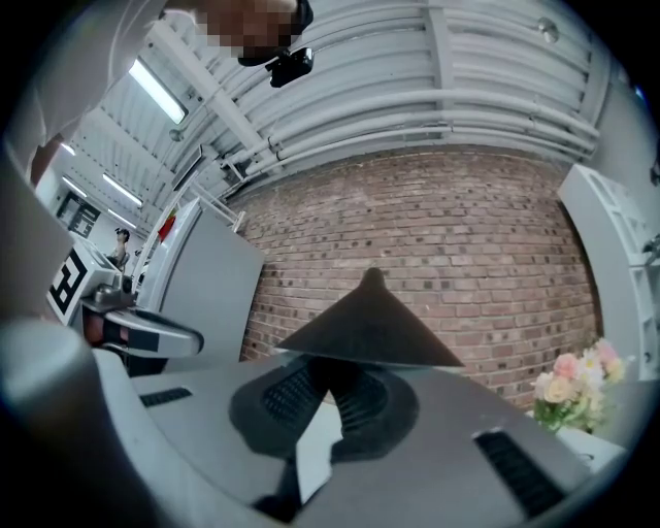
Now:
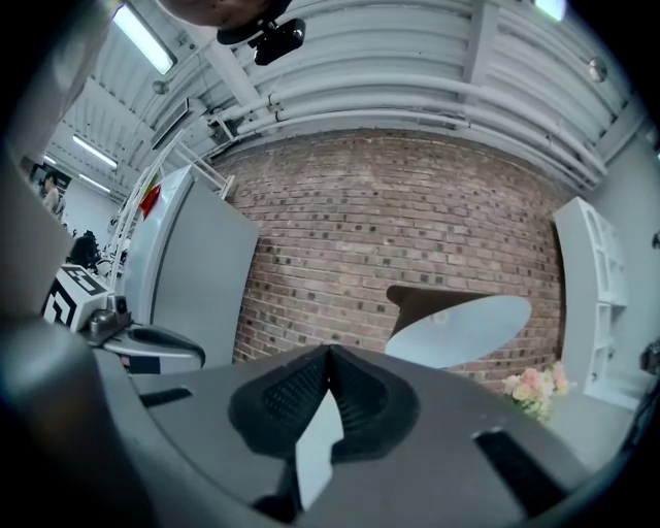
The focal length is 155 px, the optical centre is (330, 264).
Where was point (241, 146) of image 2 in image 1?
[251, 187]
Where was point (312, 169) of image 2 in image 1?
[311, 198]
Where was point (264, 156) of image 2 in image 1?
[271, 193]
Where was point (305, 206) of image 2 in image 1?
[306, 231]
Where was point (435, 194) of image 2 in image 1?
[428, 200]
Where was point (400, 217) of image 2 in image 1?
[395, 227]
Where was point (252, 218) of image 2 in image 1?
[259, 247]
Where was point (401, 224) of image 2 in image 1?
[397, 234]
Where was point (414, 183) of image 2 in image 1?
[405, 194]
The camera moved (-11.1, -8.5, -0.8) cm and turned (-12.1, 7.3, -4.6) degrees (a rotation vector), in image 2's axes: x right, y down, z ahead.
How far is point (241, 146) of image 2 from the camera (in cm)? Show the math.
Same point in image 1: (251, 187)
Lens distortion: too large to triangulate
Depth ≈ 145.6 cm
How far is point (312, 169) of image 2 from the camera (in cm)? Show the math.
Same point in image 1: (311, 198)
Lens distortion: too large to triangulate
Depth ≈ 103.8 cm
